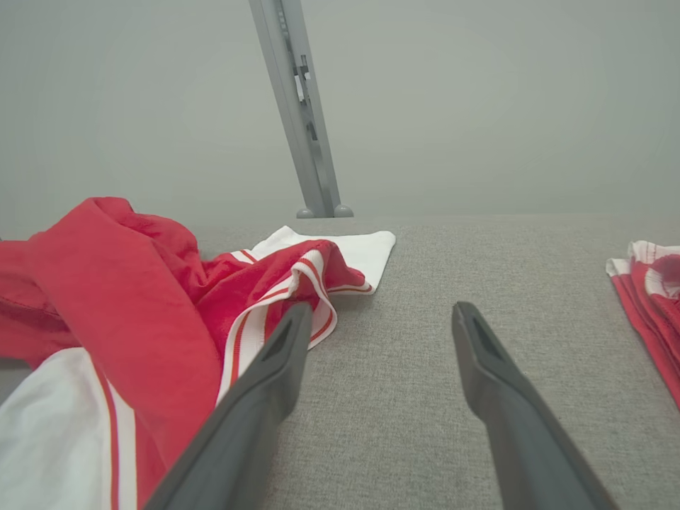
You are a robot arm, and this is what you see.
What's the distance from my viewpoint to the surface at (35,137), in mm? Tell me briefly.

The distance between the lens and the surface at (35,137) is 808 mm.

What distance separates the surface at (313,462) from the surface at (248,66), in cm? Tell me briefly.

The straight-line distance between the surface at (313,462) and the surface at (248,66) is 60.3 cm.

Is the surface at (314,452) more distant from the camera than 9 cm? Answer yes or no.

Yes

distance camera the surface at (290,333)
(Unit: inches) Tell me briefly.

From the lens, the surface at (290,333) is about 3.7 in away.

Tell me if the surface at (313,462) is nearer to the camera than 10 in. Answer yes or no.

Yes

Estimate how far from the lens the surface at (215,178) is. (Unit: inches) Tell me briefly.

The estimated depth of the surface at (215,178) from the camera is 29.4 in.

